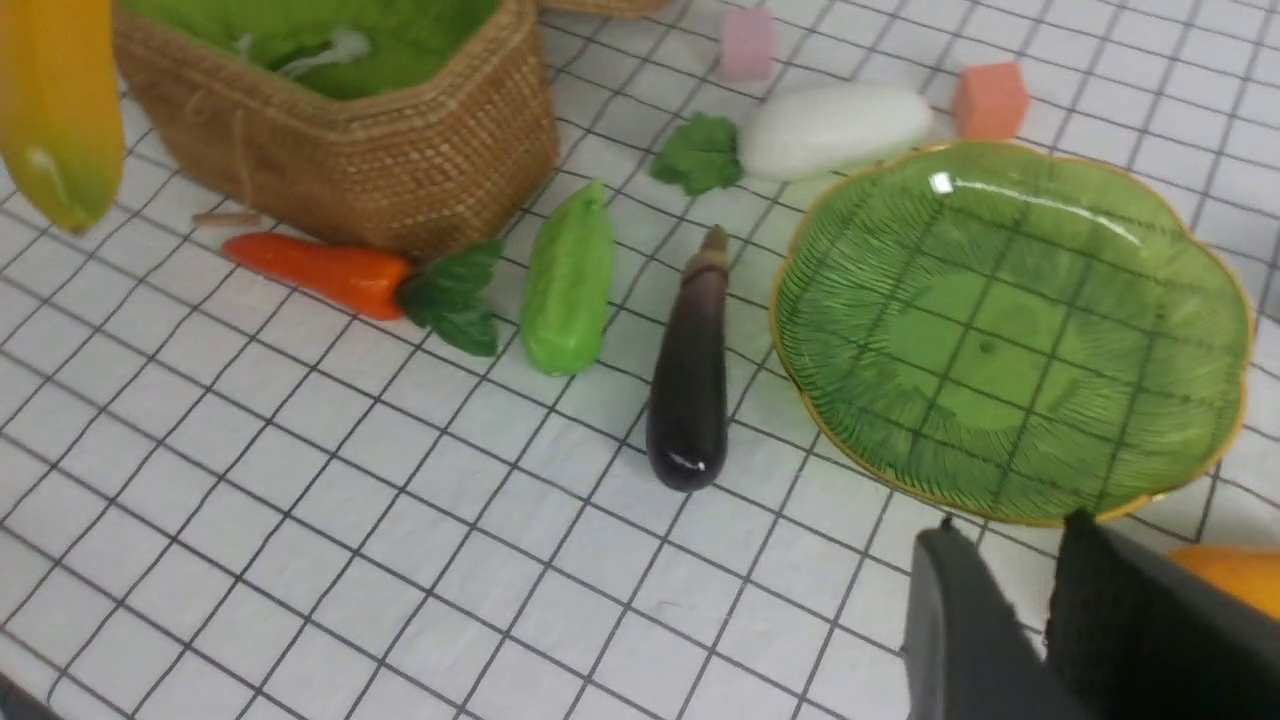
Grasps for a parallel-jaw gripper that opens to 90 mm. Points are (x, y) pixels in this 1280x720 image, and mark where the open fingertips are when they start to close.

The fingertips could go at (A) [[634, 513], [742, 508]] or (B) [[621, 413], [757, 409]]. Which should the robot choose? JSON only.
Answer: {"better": "B", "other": "slips"}

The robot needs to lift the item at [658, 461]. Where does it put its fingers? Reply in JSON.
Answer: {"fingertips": [[644, 363], [742, 363]]}

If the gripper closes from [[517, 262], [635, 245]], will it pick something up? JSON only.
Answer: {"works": false, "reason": "blocked"}

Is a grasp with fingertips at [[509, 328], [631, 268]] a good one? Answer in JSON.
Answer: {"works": true}

